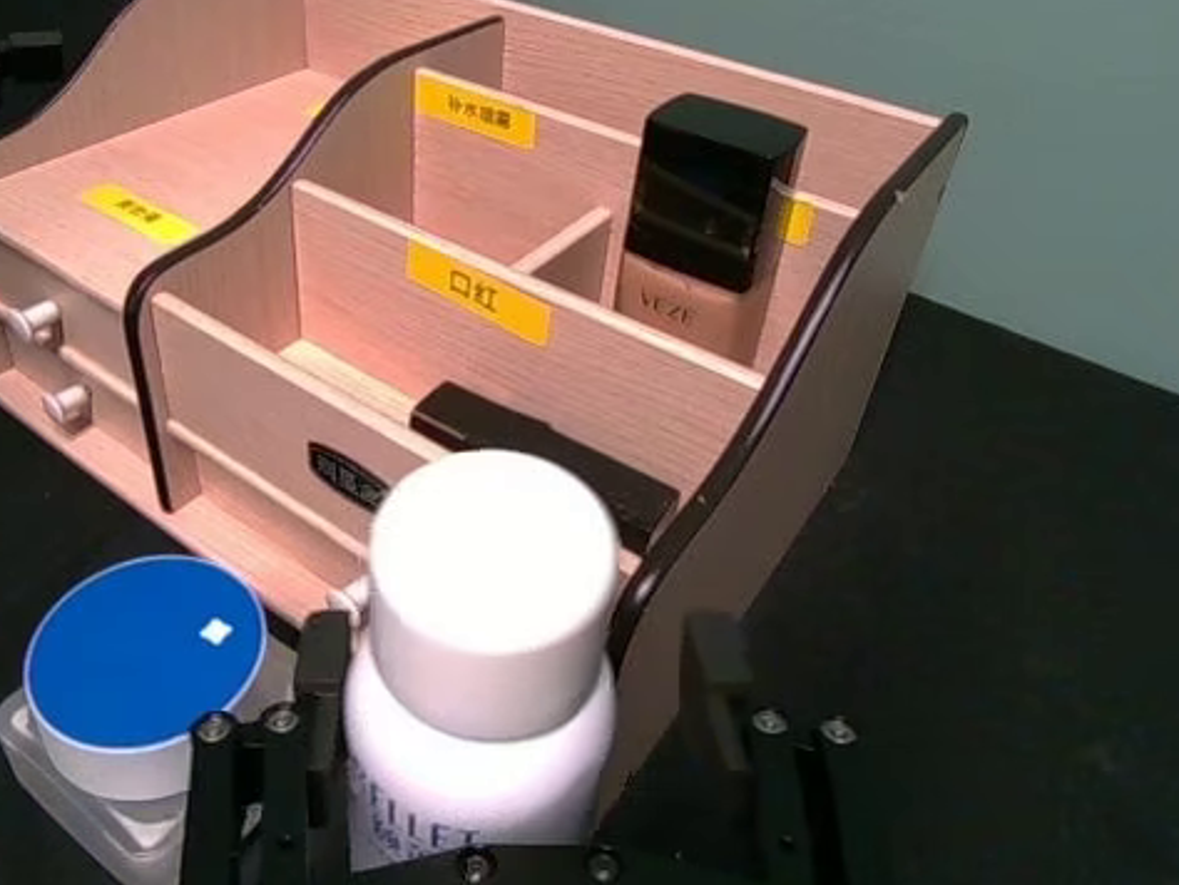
1. Determine the distance from the bottle at (483, 707) to the round blue lid at (150, 645). Answer in centimeters. Format: JSON
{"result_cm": 11.9}
2. Can the hand, opened 1.9 centimeters, get around the white cap at (493, 550)? Format: JSON
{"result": false}
